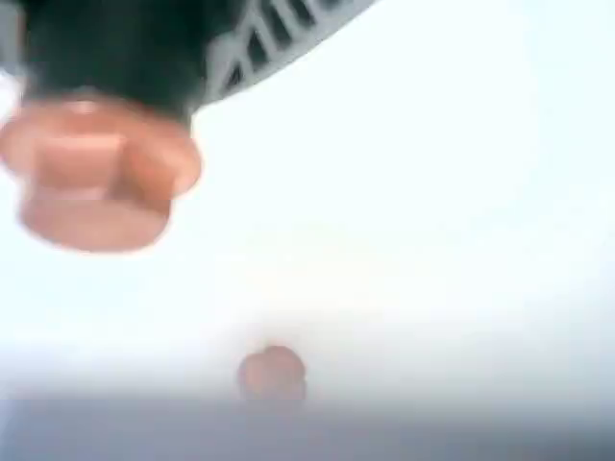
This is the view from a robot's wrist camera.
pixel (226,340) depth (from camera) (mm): 238
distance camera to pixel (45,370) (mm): 232
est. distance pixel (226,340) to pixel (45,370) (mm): 96
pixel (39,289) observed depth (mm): 264
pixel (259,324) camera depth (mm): 243
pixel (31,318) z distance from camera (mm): 252
